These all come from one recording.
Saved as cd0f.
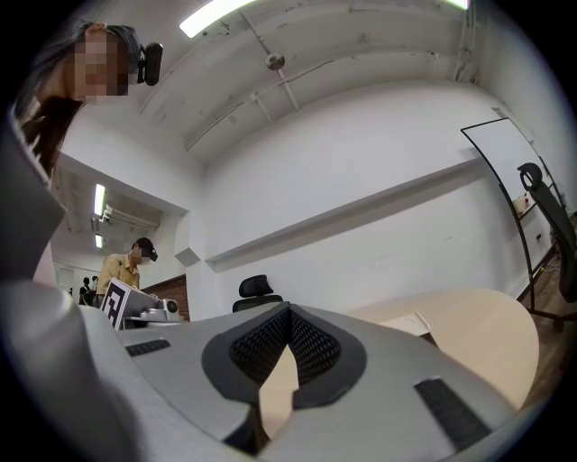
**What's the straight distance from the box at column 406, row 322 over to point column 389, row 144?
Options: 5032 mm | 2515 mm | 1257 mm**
1257 mm

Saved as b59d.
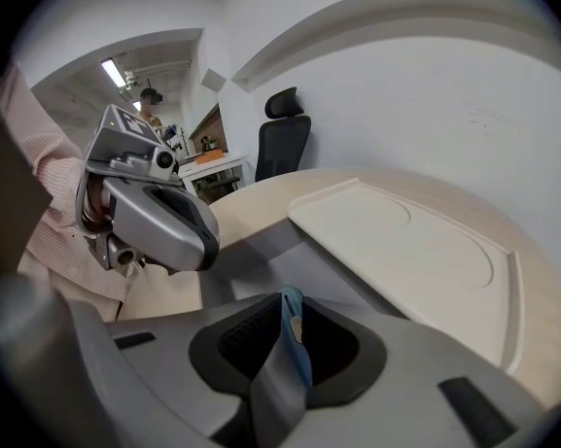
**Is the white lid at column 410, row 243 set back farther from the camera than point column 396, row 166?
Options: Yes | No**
No

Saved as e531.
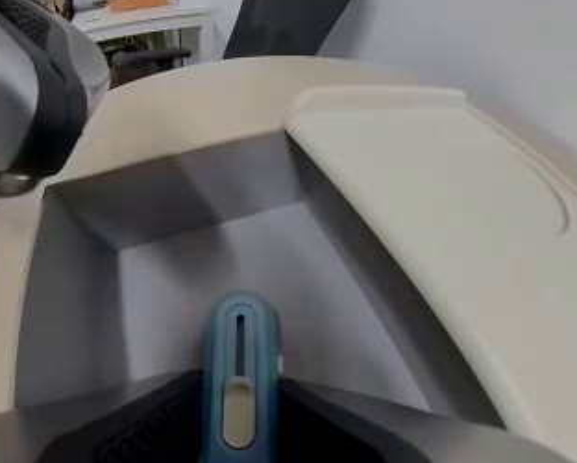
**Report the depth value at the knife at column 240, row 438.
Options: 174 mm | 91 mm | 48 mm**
91 mm

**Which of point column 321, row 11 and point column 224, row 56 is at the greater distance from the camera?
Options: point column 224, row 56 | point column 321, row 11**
point column 224, row 56

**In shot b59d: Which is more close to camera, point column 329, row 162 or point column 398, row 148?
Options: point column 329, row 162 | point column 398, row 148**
point column 398, row 148

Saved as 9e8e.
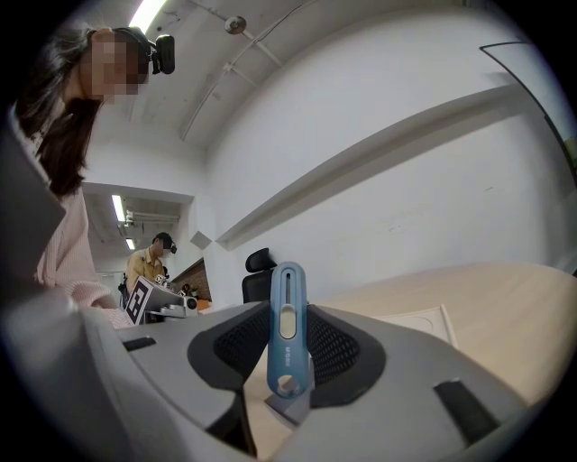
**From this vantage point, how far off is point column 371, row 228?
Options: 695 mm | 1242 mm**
695 mm

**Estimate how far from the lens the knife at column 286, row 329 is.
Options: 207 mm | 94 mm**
94 mm

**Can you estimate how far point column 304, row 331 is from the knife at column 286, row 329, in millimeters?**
14 mm

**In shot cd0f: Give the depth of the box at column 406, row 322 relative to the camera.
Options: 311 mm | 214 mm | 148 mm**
311 mm

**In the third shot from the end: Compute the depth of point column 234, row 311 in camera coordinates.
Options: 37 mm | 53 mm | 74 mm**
74 mm

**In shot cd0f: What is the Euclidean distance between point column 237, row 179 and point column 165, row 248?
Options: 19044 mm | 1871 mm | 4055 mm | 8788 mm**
1871 mm

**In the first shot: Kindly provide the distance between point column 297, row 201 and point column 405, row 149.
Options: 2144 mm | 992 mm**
992 mm

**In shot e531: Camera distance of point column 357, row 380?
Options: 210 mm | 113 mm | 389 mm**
113 mm

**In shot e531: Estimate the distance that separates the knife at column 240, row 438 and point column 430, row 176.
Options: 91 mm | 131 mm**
131 mm

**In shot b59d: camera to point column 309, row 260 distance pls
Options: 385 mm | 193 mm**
193 mm

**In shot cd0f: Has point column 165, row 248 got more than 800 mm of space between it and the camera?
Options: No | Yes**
Yes

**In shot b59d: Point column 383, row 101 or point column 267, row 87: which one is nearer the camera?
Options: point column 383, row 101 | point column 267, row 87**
point column 383, row 101

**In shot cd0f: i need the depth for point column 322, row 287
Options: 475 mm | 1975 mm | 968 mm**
968 mm

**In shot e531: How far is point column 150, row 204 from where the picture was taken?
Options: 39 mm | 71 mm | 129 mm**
129 mm

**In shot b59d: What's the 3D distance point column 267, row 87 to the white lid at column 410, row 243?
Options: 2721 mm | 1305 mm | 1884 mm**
1305 mm

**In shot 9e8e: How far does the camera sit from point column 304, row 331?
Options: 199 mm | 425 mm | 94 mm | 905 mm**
94 mm

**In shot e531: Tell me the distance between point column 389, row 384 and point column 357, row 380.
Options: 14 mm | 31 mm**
14 mm

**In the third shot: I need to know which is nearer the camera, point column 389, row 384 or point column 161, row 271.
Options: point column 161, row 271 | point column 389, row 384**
point column 389, row 384

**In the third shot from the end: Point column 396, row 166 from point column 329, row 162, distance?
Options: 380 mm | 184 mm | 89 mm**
380 mm

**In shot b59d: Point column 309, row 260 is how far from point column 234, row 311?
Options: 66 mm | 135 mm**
135 mm

